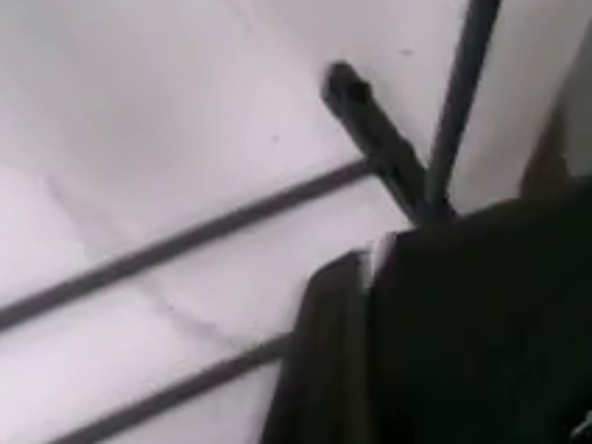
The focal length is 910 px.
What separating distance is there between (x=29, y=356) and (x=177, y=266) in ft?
0.527

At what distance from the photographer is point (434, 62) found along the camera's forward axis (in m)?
1.043

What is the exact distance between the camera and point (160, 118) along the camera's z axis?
0.974 meters

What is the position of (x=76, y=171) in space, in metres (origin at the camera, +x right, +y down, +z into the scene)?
(-0.222, -0.049, 0.930)

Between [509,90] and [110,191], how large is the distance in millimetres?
453

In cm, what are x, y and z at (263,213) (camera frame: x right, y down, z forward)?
(-3.1, -0.7, 90.6)

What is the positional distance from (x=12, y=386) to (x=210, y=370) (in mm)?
175

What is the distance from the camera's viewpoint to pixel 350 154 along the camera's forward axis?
0.961m

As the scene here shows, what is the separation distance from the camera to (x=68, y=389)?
0.794m

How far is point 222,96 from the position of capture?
3.272 feet

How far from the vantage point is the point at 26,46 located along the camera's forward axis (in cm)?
101.5

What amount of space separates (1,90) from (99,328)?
1.013 ft

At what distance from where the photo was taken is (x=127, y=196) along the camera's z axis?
91.7 cm

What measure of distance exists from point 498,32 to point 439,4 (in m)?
0.078

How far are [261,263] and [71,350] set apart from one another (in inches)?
7.73

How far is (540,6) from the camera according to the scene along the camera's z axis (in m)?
1.106

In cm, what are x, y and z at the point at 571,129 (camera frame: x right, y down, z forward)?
(23.2, -7.6, 77.3)

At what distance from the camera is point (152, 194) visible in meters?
0.921
